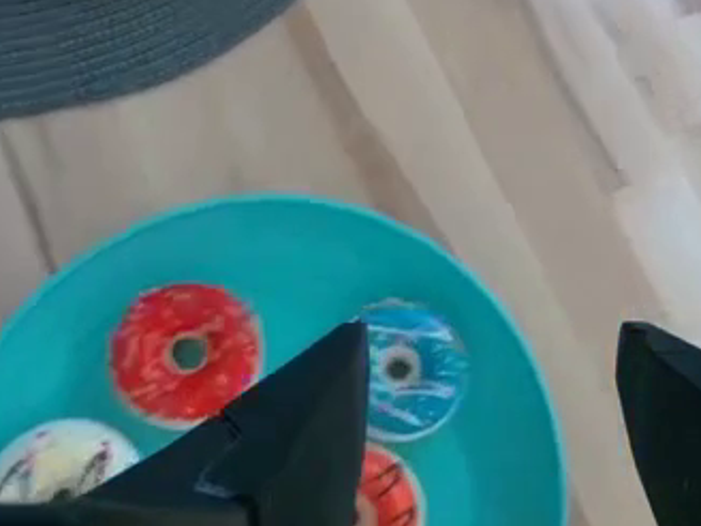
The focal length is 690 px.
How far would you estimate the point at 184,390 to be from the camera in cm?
23.7

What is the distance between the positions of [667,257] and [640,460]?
221 millimetres

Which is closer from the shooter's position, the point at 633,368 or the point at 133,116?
the point at 633,368

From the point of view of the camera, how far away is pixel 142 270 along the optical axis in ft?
0.832

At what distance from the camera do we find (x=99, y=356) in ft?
0.818

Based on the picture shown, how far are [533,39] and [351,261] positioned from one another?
0.146 meters

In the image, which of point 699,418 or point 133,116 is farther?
point 133,116

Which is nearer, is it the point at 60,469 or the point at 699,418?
the point at 699,418

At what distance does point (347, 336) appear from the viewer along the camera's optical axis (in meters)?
0.101

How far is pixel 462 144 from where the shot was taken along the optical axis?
0.299 m

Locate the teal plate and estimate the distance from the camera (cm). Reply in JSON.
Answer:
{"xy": [499, 422], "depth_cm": 24.9}

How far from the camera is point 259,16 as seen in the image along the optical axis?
30.2 cm

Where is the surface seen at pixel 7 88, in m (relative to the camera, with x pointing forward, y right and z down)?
(0.279, -0.128, -0.066)

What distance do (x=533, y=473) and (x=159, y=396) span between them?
0.129 meters

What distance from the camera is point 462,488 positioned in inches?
9.89

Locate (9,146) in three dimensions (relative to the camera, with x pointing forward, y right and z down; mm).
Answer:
(274, -125, -44)

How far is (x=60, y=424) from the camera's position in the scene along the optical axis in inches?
9.07

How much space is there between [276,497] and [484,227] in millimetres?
237
